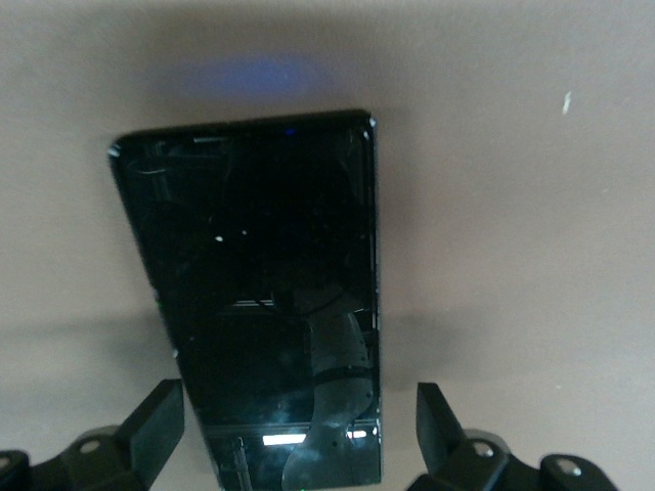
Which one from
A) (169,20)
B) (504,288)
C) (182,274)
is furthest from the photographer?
(504,288)

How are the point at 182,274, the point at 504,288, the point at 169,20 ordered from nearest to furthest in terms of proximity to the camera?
the point at 169,20 → the point at 182,274 → the point at 504,288

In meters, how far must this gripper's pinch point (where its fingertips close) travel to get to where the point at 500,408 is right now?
0.09

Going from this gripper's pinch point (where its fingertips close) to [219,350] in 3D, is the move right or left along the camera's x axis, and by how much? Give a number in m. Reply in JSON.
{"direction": "left", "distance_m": 0.026}

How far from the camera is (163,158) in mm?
103

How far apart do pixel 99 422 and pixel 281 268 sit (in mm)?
110

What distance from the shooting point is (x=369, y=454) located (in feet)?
0.53

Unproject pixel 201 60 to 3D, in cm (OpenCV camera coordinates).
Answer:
(-3.3, -4.8, 10.1)

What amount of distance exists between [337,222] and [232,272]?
3.5cm

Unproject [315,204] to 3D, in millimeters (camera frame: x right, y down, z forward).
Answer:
(-4, -12, 112)

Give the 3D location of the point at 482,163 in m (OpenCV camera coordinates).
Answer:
(0.046, -0.026, 0.120)

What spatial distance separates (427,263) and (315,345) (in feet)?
0.15

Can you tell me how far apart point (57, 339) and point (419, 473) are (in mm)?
170

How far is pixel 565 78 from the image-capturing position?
0.11 m

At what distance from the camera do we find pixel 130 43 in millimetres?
98

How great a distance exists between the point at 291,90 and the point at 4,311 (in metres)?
0.12

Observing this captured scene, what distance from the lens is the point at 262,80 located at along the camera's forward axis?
0.10m

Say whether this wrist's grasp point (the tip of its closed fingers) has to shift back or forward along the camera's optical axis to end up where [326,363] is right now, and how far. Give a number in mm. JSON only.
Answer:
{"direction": "back", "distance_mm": 25}

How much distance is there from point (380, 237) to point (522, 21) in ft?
0.23

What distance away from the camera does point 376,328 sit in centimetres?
13.4

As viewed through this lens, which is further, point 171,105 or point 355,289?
point 355,289

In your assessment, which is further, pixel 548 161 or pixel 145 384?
pixel 145 384

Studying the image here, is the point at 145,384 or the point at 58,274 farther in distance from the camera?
the point at 145,384

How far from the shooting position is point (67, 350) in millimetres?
141

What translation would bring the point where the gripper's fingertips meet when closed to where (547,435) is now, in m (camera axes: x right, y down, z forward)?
(0.115, 0.031, 0.024)

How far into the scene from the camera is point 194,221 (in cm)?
11.1

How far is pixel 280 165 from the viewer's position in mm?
106
